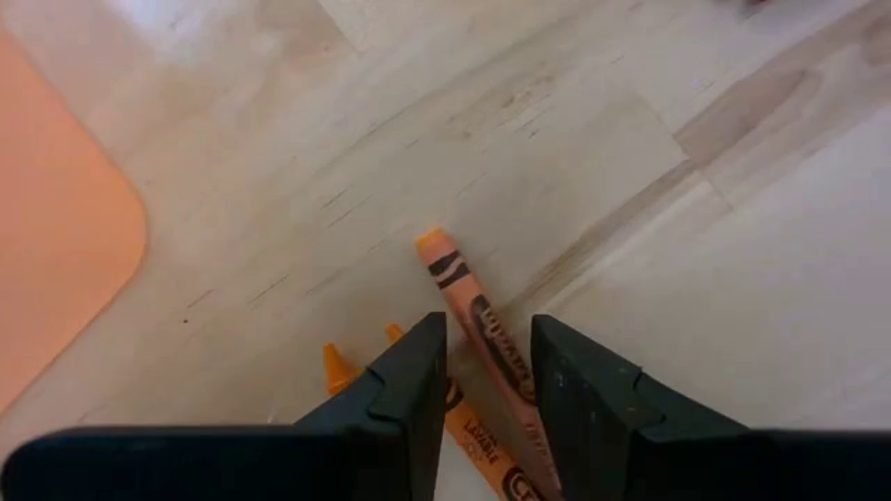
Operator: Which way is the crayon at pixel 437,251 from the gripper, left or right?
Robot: The crayon at pixel 437,251? left.
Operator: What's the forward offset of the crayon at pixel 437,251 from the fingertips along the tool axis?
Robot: 0.8cm more.
